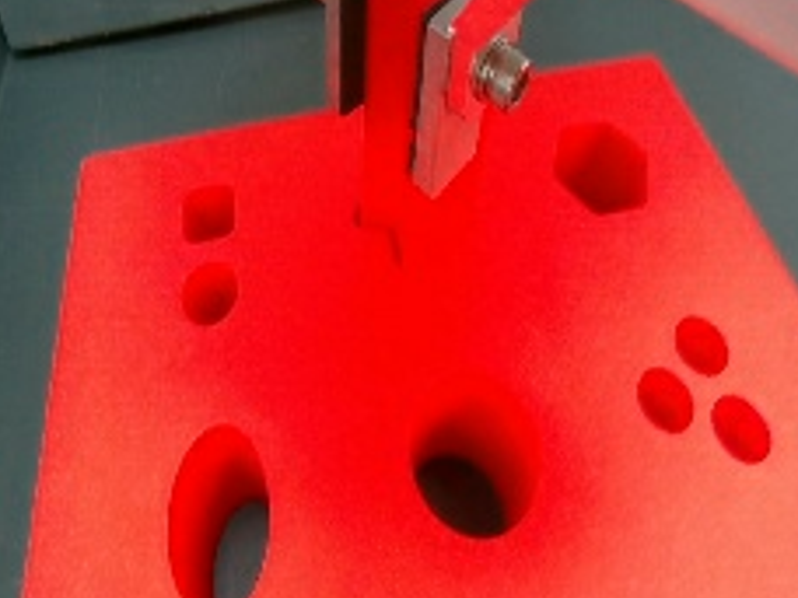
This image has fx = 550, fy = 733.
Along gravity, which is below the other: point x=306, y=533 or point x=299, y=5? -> point x=299, y=5
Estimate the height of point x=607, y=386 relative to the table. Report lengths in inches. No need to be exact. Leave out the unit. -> 2
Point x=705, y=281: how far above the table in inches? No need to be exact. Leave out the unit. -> 2
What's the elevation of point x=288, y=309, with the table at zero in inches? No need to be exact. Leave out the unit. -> 2
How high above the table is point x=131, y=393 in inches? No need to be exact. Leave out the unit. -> 2
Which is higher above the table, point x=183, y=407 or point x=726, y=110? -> point x=183, y=407
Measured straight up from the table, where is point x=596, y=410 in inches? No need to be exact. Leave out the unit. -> 2
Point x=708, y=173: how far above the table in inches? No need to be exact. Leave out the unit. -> 2
